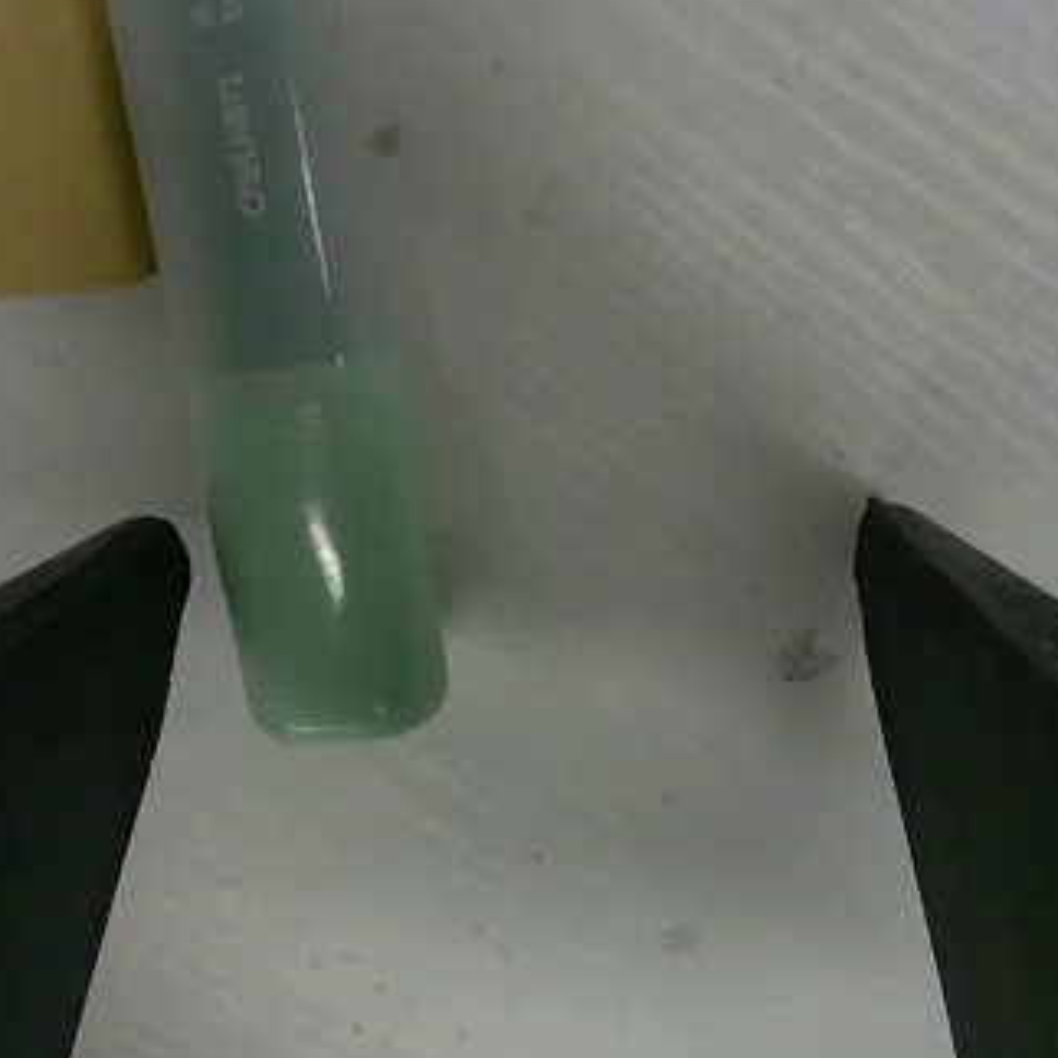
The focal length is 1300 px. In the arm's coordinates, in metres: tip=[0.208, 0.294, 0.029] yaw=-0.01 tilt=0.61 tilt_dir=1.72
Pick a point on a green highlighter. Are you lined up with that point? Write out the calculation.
Green highlighter: pixel (263, 237)
Going straight down, the gripper lands at: (524, 526)
Error right in the image: about -0.025 m
Error up in the image: about 0.036 m
Image right, in the arm's axes = (cos(yaw), sin(yaw)) = (cos(-0.01), sin(-0.01)) = (1.000, -0.010)
Image up, in the arm's axes = (-sin(yaw), cos(yaw)) = (0.010, 1.000)
Move = error right * image right + error up * image up = -0.025 * (1.000, -0.010) + 0.036 * (0.010, 1.000) = (-0.025, 0.036) m
Target = tip + move = (0.208, 0.294) + (-0.025, 0.036) = (0.183, 0.330) m
Length of the move = sqrt((-0.025)^2 + 0.036^2) = 0.044 m
Lined up (within 0.02 m)? 0.044 >= 0.02, so no
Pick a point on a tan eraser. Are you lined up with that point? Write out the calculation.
Tan eraser: pixel (18, 135)
Going straight down, the gripper lands at: (524, 526)
Error right in the image: about -0.050 m
Error up in the image: about 0.047 m
Image right, in the arm's axes = (cos(yaw), sin(yaw)) = (cos(-0.01), sin(-0.01)) = (1.000, -0.010)
Image up, in the arm's axes = (-sin(yaw), cos(yaw)) = (0.010, 1.000)
Move = error right * image right + error up * image up = -0.050 * (1.000, -0.010) + 0.047 * (0.010, 1.000) = (-0.050, 0.048) m
Target = tip + move = (0.208, 0.294) + (-0.050, 0.048) = (0.158, 0.342) m
Length of the move = sqrt((-0.050)^2 + 0.048^2) = 0.069 m
Lined up (within 0.02 m)? 0.069 >= 0.02, so no
